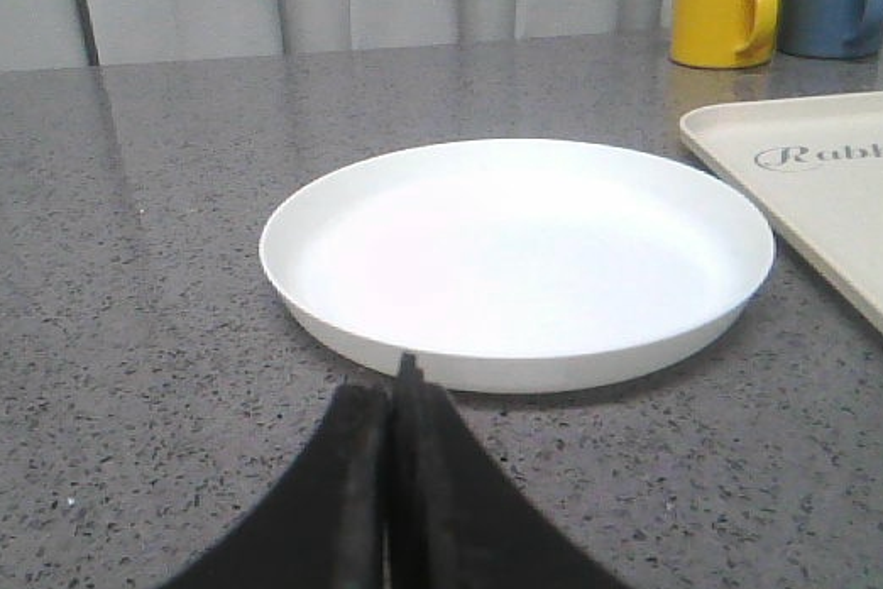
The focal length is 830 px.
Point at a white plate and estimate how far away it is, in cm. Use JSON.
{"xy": [533, 266], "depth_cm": 32.4}
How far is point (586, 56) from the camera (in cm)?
63.2
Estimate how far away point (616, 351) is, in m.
0.235
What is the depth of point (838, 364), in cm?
25.6
